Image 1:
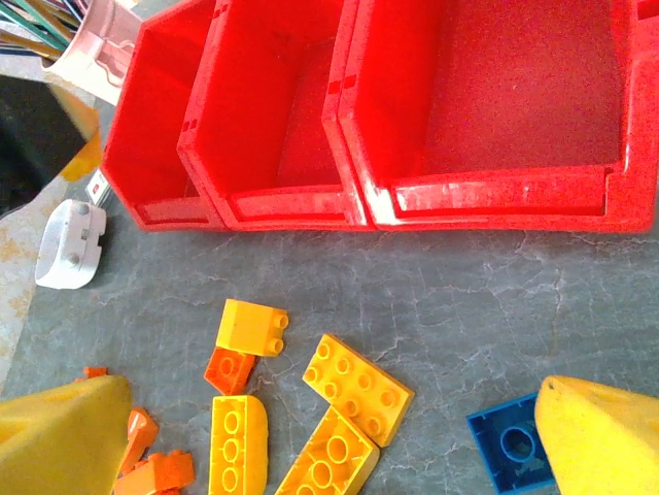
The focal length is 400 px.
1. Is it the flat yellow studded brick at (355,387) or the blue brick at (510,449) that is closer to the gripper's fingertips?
The blue brick
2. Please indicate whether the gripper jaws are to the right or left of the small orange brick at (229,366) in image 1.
Right
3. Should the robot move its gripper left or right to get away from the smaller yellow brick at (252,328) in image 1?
Right
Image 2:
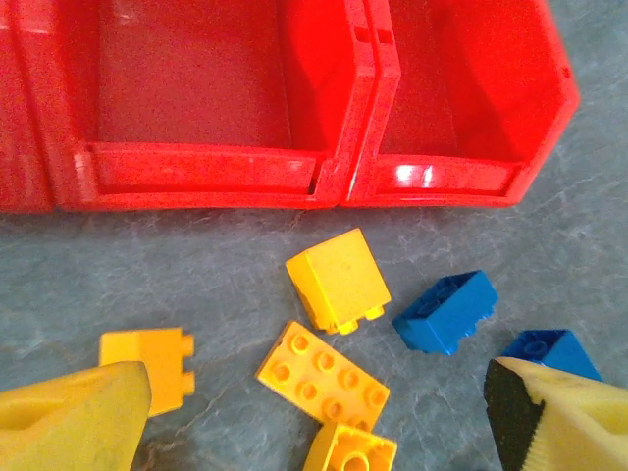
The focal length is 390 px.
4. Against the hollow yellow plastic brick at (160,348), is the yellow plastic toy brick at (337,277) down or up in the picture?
Up
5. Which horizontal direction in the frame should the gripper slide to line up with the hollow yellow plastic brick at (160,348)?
Left
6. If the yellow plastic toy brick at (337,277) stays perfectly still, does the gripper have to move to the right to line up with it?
Yes
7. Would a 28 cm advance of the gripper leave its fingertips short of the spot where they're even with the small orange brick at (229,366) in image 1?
No
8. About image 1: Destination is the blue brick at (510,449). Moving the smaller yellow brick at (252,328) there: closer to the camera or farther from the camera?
Closer
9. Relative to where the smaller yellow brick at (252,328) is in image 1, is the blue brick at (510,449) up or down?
Down
